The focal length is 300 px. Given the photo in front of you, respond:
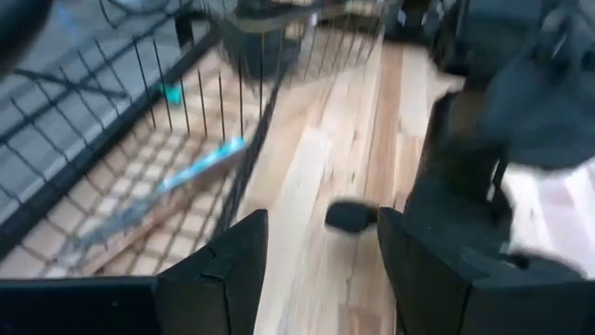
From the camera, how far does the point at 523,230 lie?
0.343m

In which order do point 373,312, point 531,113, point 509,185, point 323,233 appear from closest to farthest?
1. point 531,113
2. point 373,312
3. point 323,233
4. point 509,185

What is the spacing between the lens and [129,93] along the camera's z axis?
449mm

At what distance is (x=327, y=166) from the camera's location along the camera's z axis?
39.2cm

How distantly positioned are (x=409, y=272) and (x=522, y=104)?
137 millimetres

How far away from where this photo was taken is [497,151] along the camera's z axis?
0.582 feet

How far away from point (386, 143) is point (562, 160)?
262 mm

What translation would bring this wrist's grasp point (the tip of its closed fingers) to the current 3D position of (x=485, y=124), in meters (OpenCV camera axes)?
(0.094, -0.045, 0.057)

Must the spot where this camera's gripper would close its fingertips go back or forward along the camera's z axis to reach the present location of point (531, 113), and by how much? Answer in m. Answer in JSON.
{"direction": "forward", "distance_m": 0.052}

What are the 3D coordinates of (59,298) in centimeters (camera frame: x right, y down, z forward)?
(-2.8, 1.5, 3.4)

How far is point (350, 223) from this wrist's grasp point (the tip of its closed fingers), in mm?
162

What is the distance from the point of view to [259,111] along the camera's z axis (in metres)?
0.450

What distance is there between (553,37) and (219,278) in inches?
8.19

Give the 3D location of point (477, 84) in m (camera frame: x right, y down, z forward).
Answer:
(0.117, -0.057, 0.196)

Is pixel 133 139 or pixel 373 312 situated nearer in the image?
pixel 373 312

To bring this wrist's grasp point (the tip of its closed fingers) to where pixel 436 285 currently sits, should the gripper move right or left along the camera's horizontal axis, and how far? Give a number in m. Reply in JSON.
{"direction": "right", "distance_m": 0.022}

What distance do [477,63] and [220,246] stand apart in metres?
0.224

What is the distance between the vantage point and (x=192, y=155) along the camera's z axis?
39.1 cm

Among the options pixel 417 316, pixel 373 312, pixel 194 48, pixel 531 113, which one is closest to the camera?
pixel 417 316

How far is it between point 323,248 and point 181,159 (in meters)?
0.214

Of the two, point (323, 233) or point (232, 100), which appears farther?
point (232, 100)

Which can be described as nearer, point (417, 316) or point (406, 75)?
point (417, 316)

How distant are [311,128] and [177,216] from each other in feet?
0.714

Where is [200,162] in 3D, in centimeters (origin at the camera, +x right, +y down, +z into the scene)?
(-12.4, -1.0, 37.7)

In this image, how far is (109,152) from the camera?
0.384 metres

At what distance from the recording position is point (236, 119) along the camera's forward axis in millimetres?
444

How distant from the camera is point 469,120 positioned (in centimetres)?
18.8
